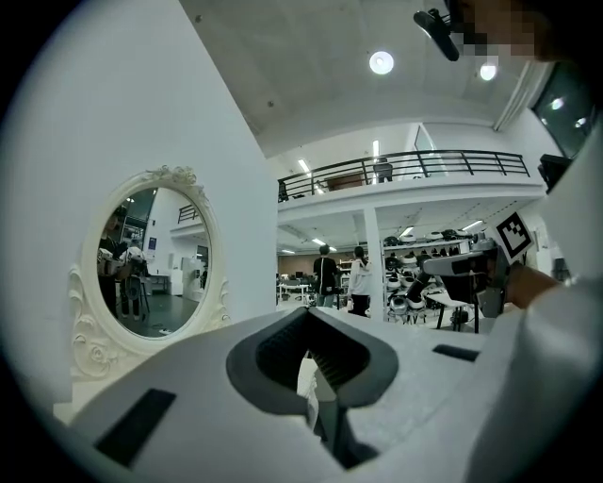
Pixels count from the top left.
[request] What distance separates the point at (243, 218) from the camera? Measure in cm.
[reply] Approx. 82 cm.
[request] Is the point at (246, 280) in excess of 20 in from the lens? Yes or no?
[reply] Yes.
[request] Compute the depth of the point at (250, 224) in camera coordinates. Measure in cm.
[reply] Approx. 88 cm.
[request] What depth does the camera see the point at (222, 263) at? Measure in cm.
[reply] Approx. 63 cm.
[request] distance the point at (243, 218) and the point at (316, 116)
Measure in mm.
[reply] Approx. 4218 mm.
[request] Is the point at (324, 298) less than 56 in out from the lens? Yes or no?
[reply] No.
